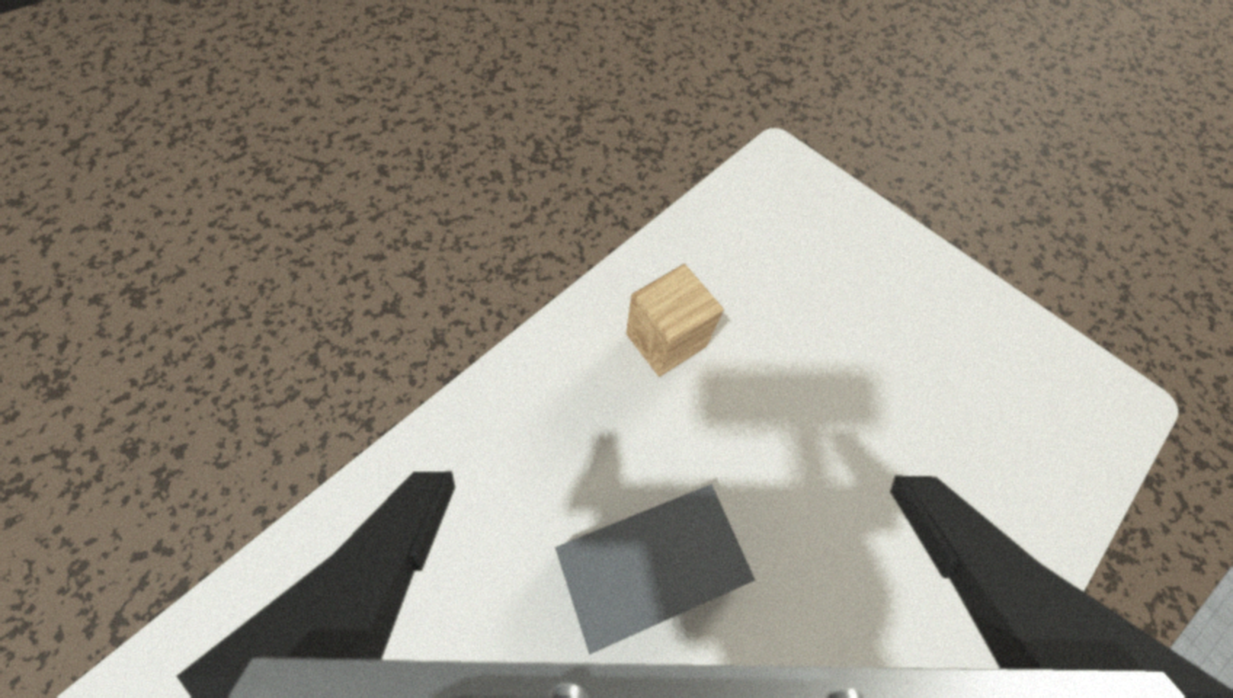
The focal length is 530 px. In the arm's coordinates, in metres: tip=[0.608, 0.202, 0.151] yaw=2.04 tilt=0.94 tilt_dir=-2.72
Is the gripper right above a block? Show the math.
Block: pixel (652, 567)
Where the gripper would land if lowered straight down: (632, 535)
Error right in the image ≈ 0.008 m
Error up in the image ≈ -0.012 m
Image right, in the arm's axes = (cos(yaw), sin(yaw)) = (cos(2.04), sin(2.04)) = (-0.452, 0.892)
Image up, in the arm's axes = (-sin(yaw), cos(yaw)) = (-0.892, -0.452)
Move = error right × image right + error up × image up = 0.008 × (-0.452, 0.892) + (-0.012) × (-0.892, -0.452) = (0.007, 0.013) m
Goal = tip + move = (0.608, 0.202) + (0.007, 0.013) = (0.615, 0.215) m
Distance to move = √(0.007² + 0.013²) = 0.015 m
Lined up (within 0.02 m)? 0.015 < 0.02, so yes
